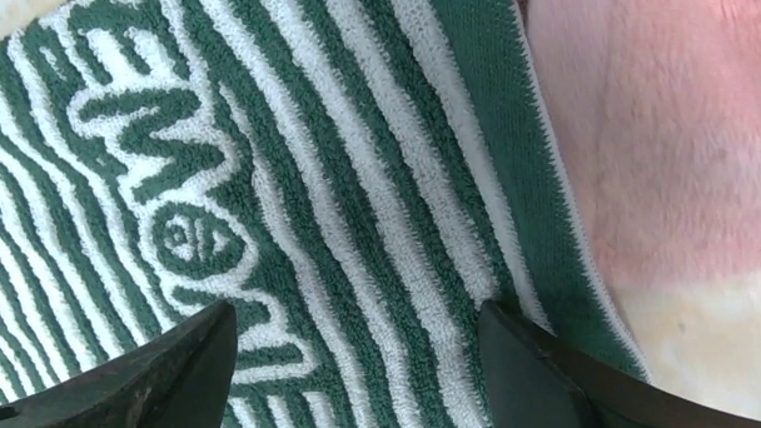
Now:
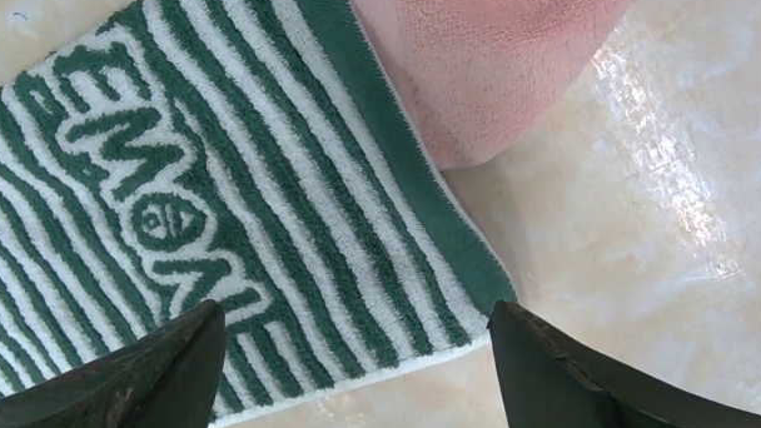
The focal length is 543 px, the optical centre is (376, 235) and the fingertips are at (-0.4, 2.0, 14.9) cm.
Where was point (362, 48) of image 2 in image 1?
[512, 50]
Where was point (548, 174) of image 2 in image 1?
out of view
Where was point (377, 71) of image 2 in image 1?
[527, 93]
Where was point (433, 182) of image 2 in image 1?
[582, 275]
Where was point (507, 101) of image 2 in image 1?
[759, 224]
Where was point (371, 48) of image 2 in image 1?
[526, 53]
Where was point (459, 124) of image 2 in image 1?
[661, 234]
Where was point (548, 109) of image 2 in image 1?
out of view
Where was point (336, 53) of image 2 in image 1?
[467, 51]
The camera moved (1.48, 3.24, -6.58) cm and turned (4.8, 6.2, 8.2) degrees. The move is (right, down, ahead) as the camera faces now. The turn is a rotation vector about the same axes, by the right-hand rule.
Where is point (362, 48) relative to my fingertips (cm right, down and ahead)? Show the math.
Same point in image 1: (512, 50)
Lens distortion: small
Corrected for the turn = (512, 50) rotated by (-4.8, -6.2, -8.2) degrees = (425, 90)
Parallax in x = 425 - 362 = 63 px
Pixels from centre = 425 - 376 = 49 px
Depth = (focal length * move right - pixels from centre * move ahead) / parallax = (543 * 1.48 - 49 * (-6.58)) / 63 = (803.64 - (-322.42)) / 63 = 1126.06 / 63 = 17.9 cm
Right of the camera = (x - centre x) * depth / focal length = (362 - 376) * 17.9 / 543 = -0.5 cm
Down from the camera = (y - centre y) * depth / focal length = (48 - 235) * 17.9 / 543 = -6.2 cm
Offset = (right, down, depth) - fingertips = (-0.5, -6.2, 17.9) - (-0.4, 2.0, 14.9) = (-0.1, -8.2, 3.0) cm
If I closed now, would that point be between the fingertips? no
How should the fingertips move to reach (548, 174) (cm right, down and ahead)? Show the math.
Same point in image 1: out of view, so can't triangulate
Depth by eye ~ 19.8 cm
Right of the camera = (x - centre x) * depth / focal length = (548 - 376) * 19.8 / 543 = 6.3 cm
Down from the camera = (y - centre y) * depth / focal length = (174 - 235) * 19.8 / 543 = -2.2 cm
Offset = (right, down, depth) - fingertips = (6.3, -2.2, 19.8) - (-0.4, 2.0, 14.9) = (6.7, -4.2, 4.9) cm
If I closed now, would that point be between the fingertips? no
